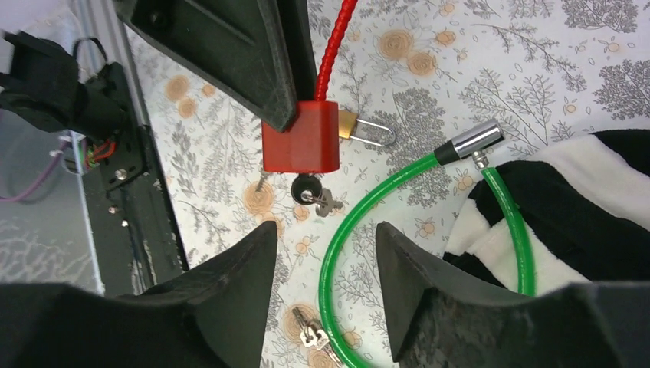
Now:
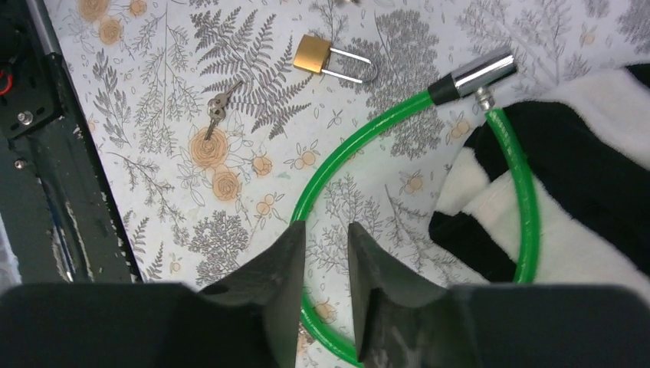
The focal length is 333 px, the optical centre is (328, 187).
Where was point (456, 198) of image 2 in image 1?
[462, 241]
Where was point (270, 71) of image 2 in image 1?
hidden
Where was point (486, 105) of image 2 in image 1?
[481, 164]
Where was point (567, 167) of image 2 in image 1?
[549, 215]
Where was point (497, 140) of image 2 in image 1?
[493, 193]
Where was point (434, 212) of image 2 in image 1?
[445, 253]
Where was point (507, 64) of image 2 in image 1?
[494, 134]
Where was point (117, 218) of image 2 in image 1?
[183, 255]
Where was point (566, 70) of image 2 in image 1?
[553, 133]
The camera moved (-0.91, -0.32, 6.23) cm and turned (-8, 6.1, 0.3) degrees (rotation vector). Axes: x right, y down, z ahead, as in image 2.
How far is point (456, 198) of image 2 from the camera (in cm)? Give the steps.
Same point in image 1: (462, 241)
Lens distortion: small
Without the rotation = (462, 241) rotated by (8, -6.1, -0.3) degrees = (421, 192)
Shift in x = 421 - 456 = -35 px
Pixels from centre = 421 - 328 = 93 px
Depth = (focal length * move right - pixels from centre * move ahead) / shift = (333 * (-0.91) - 93 * 6.23) / (-35) = (-303.03 - 579.39) / (-35) = -882.42 / (-35) = 25.2 cm
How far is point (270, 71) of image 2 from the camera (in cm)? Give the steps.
Same point in image 1: hidden, so can't triangulate
Estimated depth ≈ 30.8 cm
